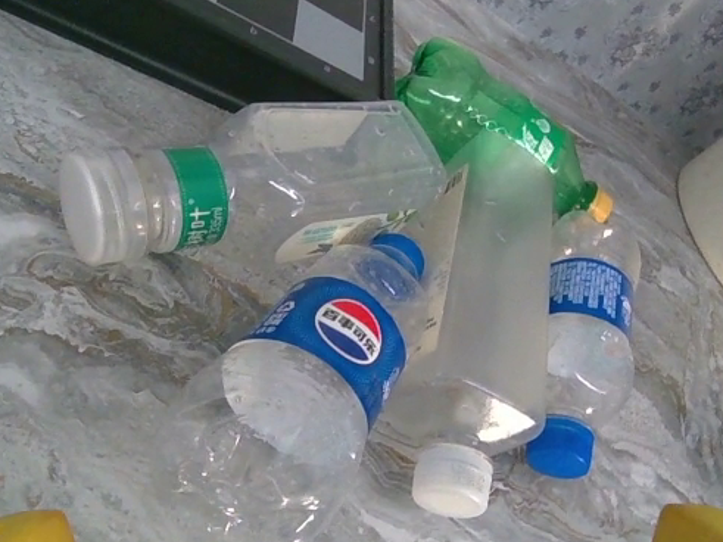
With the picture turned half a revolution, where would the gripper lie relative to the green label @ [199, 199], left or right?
left

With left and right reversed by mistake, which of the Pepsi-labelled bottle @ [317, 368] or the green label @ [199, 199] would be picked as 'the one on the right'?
the green label

